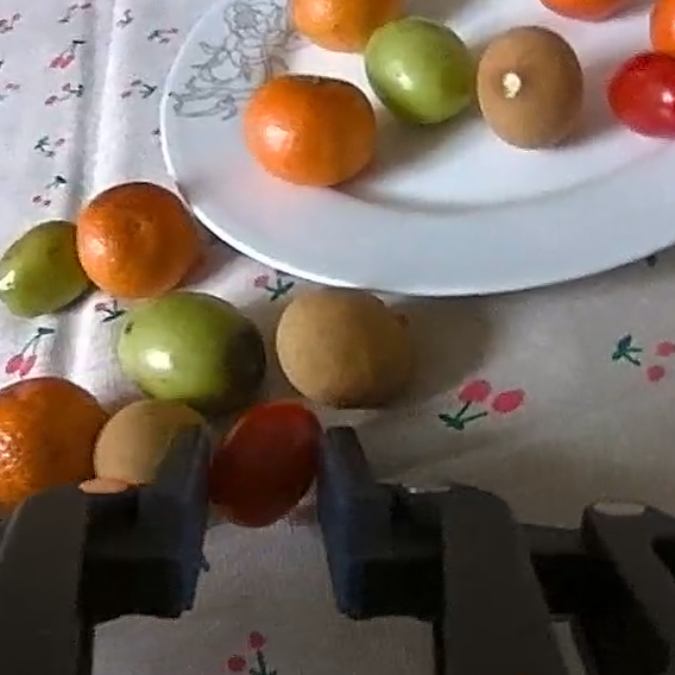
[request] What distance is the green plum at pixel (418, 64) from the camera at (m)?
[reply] about 0.223 m
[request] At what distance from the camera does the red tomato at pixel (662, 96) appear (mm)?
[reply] about 189 mm
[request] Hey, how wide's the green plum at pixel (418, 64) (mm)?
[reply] about 27 mm
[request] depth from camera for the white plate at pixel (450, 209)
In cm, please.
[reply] about 21.1 cm
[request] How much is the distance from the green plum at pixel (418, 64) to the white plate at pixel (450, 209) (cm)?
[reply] about 4.0 cm
